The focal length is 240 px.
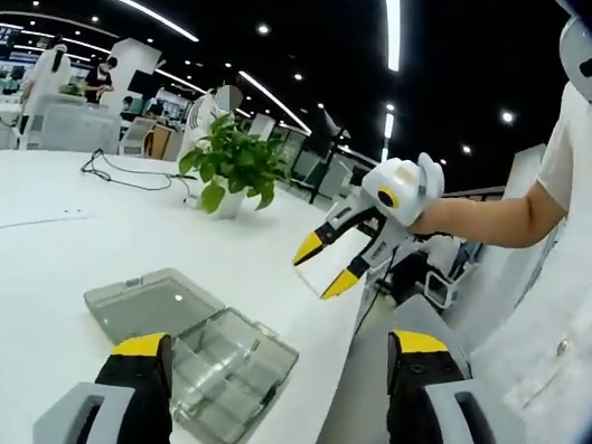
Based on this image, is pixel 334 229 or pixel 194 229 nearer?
pixel 334 229

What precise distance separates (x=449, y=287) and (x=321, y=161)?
6.066 ft

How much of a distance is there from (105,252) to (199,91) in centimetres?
592.5

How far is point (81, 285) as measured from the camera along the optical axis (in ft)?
0.71

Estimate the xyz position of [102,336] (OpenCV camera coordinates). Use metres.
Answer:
(-0.221, 0.131, 0.179)

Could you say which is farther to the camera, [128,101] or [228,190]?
[128,101]

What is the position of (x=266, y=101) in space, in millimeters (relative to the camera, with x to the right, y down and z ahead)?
(-661, -2971, 5222)

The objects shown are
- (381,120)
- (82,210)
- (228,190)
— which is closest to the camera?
(82,210)

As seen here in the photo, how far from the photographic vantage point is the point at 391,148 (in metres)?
5.04

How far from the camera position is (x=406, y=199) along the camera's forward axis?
226 millimetres

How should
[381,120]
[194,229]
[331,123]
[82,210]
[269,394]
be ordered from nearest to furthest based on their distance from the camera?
[269,394], [82,210], [194,229], [331,123], [381,120]

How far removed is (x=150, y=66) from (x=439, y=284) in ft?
21.52

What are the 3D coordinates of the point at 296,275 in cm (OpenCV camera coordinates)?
(0.1, 13.6, 59.0)

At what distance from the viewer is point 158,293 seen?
27.3cm

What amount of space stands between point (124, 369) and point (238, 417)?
0.20 m

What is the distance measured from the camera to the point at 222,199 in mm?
686

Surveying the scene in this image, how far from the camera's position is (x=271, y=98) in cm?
515.0

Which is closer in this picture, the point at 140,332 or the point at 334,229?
the point at 140,332

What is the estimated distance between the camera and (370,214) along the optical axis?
0.29 metres

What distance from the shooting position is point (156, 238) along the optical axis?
17.04 inches

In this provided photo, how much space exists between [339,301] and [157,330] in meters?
0.44

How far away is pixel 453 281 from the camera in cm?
215.4

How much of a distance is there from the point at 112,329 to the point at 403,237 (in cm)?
35.3
